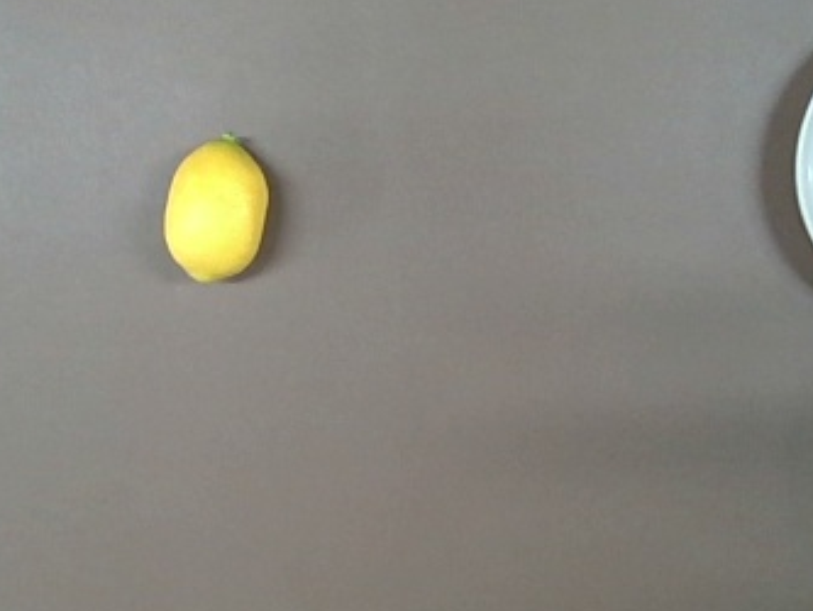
<question>Is the yellow lemon seen at 218,196 broader than 10 cm?</question>
<answer>no</answer>
<question>what sideways direction should the yellow lemon seen at 218,196 move in to be centred in the image horizontally?</question>
<answer>right</answer>
